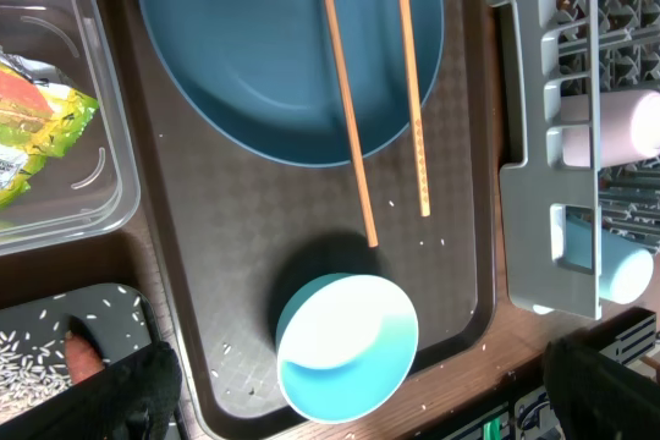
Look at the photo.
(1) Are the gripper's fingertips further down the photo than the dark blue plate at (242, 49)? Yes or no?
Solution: Yes.
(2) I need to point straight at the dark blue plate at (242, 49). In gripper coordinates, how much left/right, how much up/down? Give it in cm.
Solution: It's 8.1 cm to the left and 5.8 cm up.
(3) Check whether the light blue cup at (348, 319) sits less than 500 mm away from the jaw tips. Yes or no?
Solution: yes
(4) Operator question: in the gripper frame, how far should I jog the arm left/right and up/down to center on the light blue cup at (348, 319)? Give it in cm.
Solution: The in-plane displacement from the gripper axis to the light blue cup at (348, 319) amounts to 0.8 cm to the left and 15.8 cm down.
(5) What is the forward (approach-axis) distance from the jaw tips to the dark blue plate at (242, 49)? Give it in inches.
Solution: Estimated 9.0 in.
